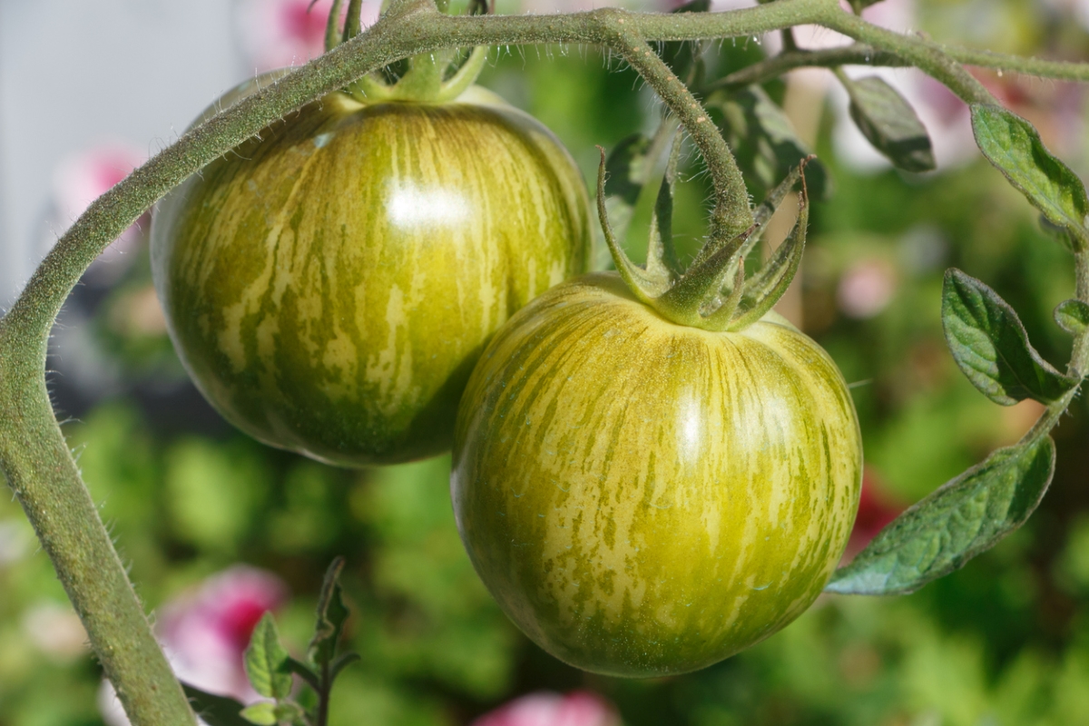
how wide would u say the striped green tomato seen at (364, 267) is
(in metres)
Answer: approx. 0.055 metres
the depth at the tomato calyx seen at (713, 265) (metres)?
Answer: approx. 0.197 metres
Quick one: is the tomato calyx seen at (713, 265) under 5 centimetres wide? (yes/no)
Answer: yes
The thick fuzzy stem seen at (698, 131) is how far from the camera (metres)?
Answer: approx. 0.196 metres
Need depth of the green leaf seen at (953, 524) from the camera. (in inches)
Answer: approx. 8.2 inches
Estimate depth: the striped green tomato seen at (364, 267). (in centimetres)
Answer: approx. 21.3 centimetres
